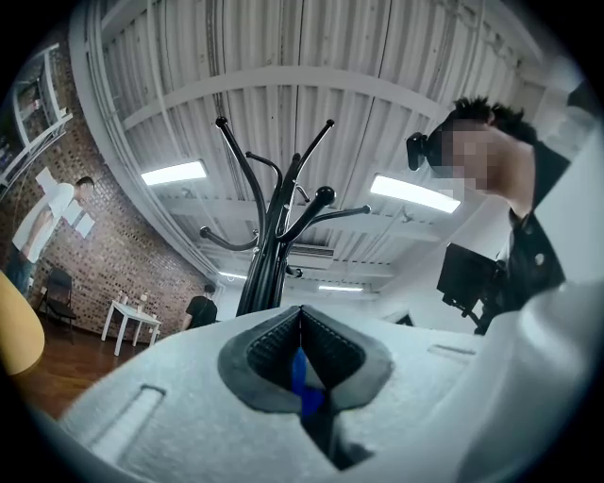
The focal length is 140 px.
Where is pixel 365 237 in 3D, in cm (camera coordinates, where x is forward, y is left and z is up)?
(275.4, -129.9, 0.5)

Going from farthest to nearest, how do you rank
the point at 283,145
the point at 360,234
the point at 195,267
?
the point at 195,267
the point at 360,234
the point at 283,145

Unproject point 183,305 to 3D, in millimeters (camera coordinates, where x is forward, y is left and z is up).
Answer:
(3103, 3358, -1926)

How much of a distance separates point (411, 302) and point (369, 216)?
2.347m

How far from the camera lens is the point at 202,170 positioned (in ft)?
3.870

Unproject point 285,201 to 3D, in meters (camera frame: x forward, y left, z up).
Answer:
(0.277, 0.033, 0.072)

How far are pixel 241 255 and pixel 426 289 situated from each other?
13.808 feet

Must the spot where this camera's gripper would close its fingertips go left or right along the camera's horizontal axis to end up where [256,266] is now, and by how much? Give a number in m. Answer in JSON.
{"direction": "left", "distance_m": 0.072}

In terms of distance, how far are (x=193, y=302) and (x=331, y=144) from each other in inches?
109.50

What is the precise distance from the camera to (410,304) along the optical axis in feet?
8.664

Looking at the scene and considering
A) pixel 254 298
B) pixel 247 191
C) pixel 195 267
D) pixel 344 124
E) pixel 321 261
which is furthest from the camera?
pixel 195 267

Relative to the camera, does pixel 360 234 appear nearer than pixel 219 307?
Yes

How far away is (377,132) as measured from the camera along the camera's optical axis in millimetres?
1268

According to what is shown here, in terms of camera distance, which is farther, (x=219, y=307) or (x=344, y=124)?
(x=219, y=307)

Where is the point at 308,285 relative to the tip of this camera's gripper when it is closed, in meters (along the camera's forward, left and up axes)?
(4.555, -0.197, -1.576)

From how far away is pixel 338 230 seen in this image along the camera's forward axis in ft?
8.790

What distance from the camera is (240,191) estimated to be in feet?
7.010

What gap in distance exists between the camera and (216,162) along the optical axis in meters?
1.748

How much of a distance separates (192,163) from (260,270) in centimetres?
159.0

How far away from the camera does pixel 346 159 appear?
62.70 inches

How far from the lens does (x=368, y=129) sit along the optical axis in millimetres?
1264

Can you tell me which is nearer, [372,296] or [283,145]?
[283,145]

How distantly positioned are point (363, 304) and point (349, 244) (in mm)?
3028

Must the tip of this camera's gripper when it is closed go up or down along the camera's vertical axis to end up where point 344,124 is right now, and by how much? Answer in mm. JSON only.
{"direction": "up", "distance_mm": 1281}

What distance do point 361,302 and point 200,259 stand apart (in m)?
5.495

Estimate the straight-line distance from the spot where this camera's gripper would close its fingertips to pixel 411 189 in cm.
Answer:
154.4

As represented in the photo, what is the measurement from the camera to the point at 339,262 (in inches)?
143.41
